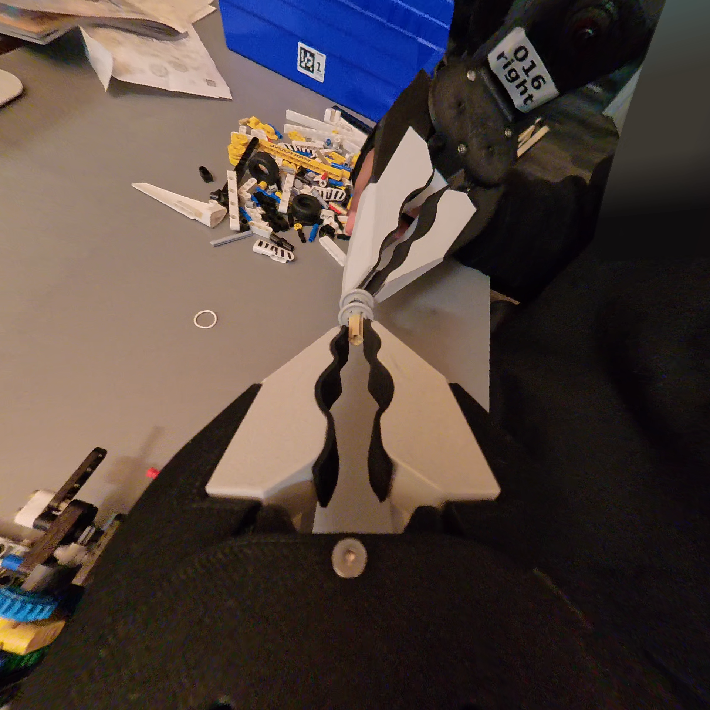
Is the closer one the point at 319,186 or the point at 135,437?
the point at 135,437

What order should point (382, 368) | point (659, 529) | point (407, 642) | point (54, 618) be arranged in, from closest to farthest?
point (407, 642)
point (382, 368)
point (54, 618)
point (659, 529)

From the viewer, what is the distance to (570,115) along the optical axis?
2.720m

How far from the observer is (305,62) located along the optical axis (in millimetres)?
410

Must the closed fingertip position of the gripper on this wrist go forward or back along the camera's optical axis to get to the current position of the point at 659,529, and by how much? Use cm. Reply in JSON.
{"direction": "forward", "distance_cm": 2.4}

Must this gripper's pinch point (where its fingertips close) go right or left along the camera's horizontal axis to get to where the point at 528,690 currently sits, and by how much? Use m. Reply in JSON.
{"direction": "right", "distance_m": 0.022}

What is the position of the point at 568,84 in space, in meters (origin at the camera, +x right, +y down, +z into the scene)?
(0.109, -0.138, 0.152)

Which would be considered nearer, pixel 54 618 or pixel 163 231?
pixel 54 618

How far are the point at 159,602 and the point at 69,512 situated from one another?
14.1 centimetres

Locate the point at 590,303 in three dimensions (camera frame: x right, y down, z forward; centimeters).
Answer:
(20.5, -4.5, 25.9)

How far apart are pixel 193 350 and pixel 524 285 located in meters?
0.358

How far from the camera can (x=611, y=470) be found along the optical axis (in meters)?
0.203

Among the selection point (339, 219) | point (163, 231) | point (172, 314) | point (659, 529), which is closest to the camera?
point (659, 529)

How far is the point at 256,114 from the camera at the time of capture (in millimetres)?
380

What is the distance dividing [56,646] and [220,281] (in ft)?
0.823

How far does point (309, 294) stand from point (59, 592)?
23.2 cm

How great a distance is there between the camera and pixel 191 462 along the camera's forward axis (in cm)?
7.0

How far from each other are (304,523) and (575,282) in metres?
0.309

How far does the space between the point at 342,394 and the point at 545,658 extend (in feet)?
0.664

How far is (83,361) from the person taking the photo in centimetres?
20.5

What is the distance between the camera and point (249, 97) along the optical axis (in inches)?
15.48

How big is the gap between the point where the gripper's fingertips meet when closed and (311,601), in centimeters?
11.9

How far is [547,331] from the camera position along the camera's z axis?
28.4 cm

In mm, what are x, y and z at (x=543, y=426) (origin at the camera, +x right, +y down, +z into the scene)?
(154, 59, 244)

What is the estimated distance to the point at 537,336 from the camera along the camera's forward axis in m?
0.289

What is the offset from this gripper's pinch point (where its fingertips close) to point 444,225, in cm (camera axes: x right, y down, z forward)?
(5.4, -6.4, 2.8)

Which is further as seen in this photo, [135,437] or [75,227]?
[75,227]
